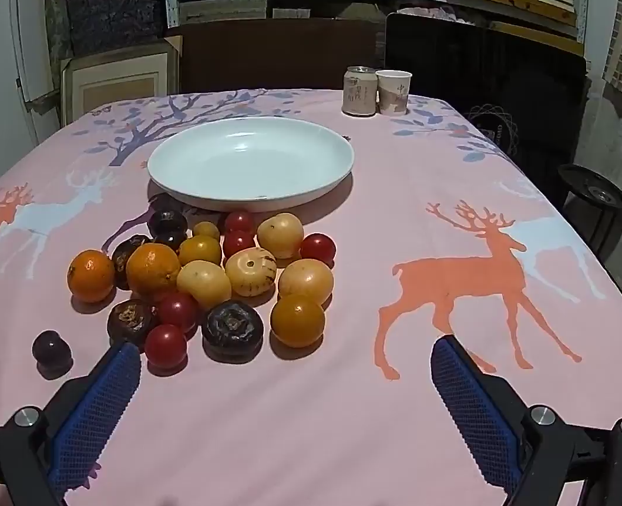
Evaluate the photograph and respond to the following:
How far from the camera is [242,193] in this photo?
40.3 centimetres

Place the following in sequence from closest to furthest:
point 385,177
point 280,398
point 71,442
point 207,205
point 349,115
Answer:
point 71,442 → point 280,398 → point 207,205 → point 385,177 → point 349,115

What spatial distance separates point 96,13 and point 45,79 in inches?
16.11

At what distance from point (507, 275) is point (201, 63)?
147.6 centimetres

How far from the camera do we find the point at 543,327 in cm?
25.7

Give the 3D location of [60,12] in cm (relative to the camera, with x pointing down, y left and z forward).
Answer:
(-119.5, 122.8, 117.1)

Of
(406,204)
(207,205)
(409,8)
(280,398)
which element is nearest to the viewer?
(280,398)

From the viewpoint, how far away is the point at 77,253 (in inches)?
12.58

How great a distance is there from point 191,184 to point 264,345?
0.249 metres

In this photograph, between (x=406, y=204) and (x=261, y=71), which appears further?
(x=261, y=71)

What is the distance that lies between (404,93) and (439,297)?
0.488 m

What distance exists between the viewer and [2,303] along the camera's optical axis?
25.1 cm

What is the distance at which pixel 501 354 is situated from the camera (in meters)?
0.242

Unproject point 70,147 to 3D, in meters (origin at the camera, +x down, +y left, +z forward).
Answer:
(-0.186, 0.430, 0.524)

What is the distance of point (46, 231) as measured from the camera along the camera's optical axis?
341mm

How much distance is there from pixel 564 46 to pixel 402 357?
1.726 m

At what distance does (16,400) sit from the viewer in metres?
0.183

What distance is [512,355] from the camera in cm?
24.0

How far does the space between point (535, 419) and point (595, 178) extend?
1704 mm

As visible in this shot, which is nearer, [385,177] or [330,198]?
[330,198]

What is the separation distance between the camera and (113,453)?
17.2 centimetres

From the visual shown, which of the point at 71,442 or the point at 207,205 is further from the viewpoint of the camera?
the point at 207,205

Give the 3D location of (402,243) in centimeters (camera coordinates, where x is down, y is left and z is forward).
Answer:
(-0.9, -8.9, 34.8)
